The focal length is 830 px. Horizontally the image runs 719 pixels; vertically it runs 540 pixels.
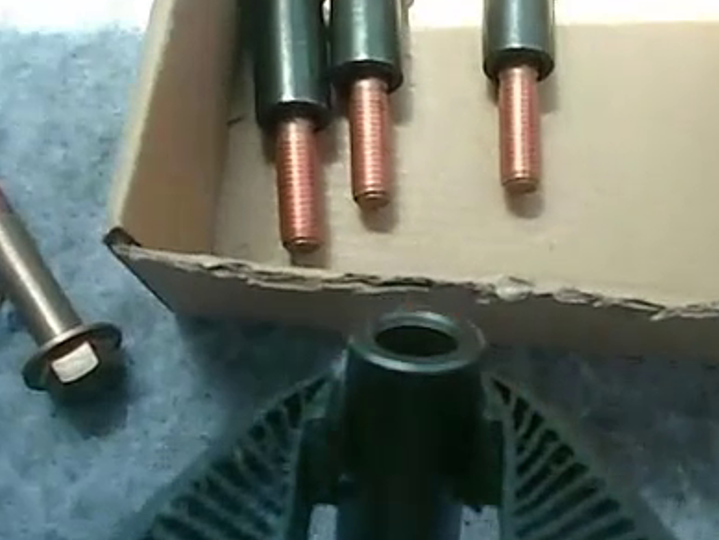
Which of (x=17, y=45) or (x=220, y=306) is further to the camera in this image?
(x=17, y=45)

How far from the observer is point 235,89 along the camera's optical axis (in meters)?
0.21

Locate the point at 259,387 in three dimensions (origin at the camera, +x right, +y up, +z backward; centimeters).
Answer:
(-2.2, -2.6, -19.1)

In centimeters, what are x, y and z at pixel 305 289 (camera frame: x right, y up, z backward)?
(-0.9, -0.3, -15.0)

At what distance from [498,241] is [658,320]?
57 mm

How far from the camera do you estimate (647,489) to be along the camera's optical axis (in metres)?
0.18

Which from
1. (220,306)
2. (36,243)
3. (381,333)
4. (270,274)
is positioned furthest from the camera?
(36,243)

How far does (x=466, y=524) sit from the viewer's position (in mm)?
181

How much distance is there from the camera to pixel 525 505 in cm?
9.7

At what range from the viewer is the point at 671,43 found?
217mm

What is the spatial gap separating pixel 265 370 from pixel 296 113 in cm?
6.0

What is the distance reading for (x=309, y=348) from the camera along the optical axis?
7.60 inches

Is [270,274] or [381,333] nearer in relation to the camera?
[381,333]

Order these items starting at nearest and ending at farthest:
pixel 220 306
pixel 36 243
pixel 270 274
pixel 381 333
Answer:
pixel 381 333, pixel 270 274, pixel 220 306, pixel 36 243

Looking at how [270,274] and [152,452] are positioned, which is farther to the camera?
[152,452]

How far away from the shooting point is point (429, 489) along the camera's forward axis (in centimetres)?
11.8

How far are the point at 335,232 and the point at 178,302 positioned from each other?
0.133ft

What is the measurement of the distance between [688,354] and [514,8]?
0.09 m

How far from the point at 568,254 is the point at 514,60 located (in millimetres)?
50

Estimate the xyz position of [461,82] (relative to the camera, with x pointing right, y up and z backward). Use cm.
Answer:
(2.6, 4.9, -21.4)

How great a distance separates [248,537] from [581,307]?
3.16 inches

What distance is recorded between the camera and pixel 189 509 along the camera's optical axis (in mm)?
97

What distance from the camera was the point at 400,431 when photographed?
0.372 ft
